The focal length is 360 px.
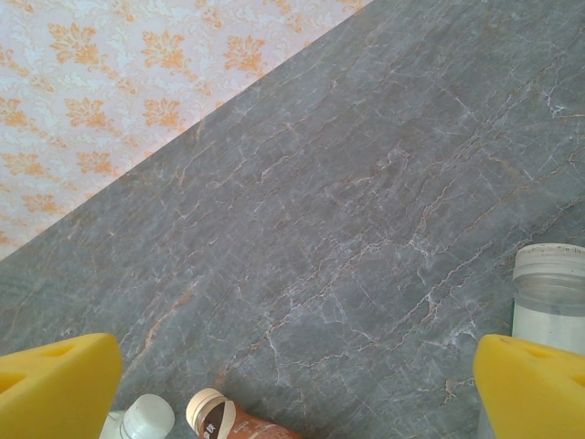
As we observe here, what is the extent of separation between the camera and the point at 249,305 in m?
0.334

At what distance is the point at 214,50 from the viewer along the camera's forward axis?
16.96 inches

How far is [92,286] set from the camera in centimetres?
47.8

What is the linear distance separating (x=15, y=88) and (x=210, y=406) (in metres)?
0.429

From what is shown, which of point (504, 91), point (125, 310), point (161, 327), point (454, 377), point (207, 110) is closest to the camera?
point (454, 377)

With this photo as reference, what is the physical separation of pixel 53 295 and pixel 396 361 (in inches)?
19.89

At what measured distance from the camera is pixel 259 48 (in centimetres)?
43.9

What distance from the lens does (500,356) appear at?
0.083 m

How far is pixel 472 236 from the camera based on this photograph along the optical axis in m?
0.257

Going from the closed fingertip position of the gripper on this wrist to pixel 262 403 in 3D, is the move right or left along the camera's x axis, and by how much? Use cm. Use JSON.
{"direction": "left", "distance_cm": 2.8}

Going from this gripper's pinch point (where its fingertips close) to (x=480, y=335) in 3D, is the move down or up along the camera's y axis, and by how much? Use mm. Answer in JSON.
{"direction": "down", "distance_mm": 42}

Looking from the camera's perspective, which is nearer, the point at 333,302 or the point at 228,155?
the point at 333,302

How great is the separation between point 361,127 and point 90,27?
31.2 cm

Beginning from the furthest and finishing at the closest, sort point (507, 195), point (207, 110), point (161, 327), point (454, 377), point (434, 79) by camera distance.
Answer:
1. point (207, 110)
2. point (161, 327)
3. point (434, 79)
4. point (507, 195)
5. point (454, 377)

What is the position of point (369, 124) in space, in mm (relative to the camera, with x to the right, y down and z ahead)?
(71, -88, 343)

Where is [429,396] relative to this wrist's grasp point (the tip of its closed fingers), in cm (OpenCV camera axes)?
(8.7, 8.3, 13.9)

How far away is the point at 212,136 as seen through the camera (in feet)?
1.541

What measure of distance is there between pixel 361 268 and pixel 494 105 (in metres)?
0.170

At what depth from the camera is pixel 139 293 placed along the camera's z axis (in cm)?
42.2

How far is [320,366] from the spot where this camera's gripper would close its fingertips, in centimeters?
20.2

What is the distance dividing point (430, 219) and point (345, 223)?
0.072m

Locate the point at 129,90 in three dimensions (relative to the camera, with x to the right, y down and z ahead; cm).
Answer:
(-21.2, -16.1, 45.2)

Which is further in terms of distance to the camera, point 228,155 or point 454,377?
point 228,155

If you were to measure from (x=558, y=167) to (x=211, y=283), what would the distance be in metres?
0.314

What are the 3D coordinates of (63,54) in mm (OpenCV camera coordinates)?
(-264, -184, 401)

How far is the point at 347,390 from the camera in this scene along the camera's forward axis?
0.259 metres
